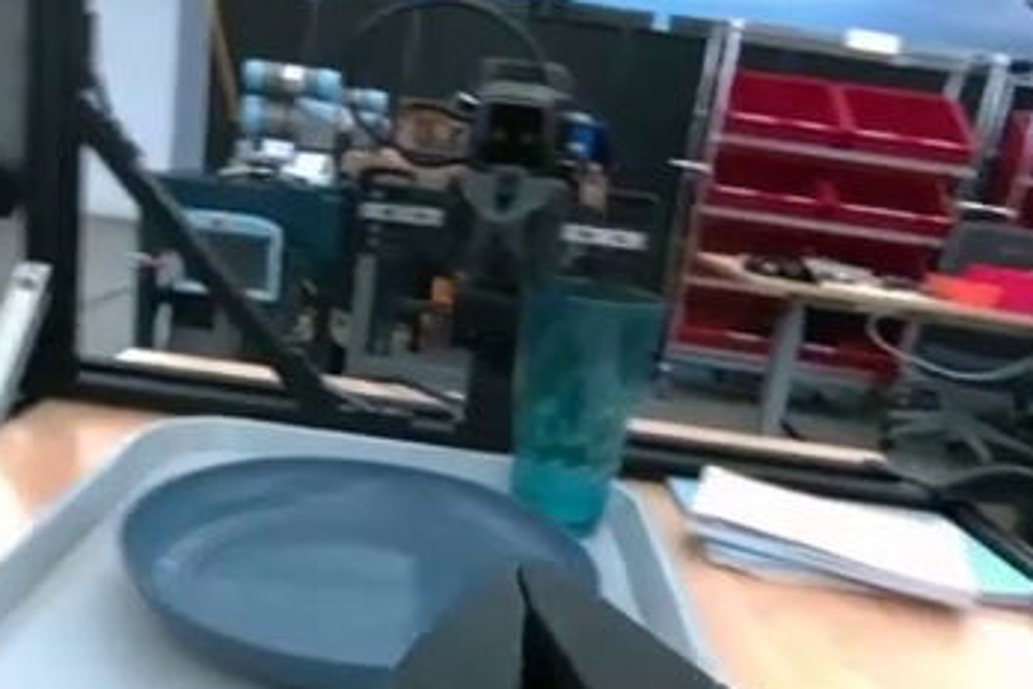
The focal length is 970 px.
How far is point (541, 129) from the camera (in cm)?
58.1
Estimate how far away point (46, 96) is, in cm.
69.3
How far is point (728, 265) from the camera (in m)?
3.311
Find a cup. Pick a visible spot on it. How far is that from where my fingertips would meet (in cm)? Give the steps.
Where the fingertips would meet: at (510, 603), depth ≈ 10.9 cm
Cup: at (586, 325), depth ≈ 56.3 cm
Forward = object depth - fingertip depth = 56.3 - 10.9 = 45.4 cm
Right of the fingertips ≈ 8.8 cm
Down from the fingertips ≈ -8.4 cm
Total distance = √(forward² + right² + down²) = √(45.4² + 8.8² + (-8.4)²) = 47.0 cm
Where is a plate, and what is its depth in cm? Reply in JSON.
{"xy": [304, 559], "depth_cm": 52.7}
